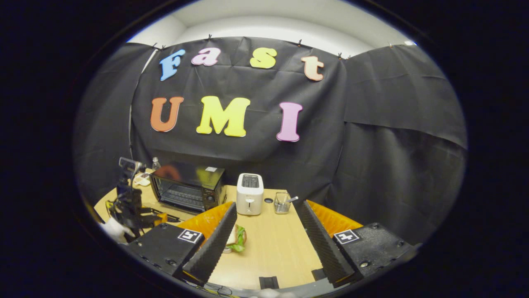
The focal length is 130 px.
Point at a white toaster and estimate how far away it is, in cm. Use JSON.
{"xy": [250, 187], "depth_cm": 57.2}
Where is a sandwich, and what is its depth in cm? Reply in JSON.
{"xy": [236, 242], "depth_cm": 37.6}
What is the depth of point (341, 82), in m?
0.81
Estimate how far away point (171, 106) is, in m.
0.76
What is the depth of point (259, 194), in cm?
56.2
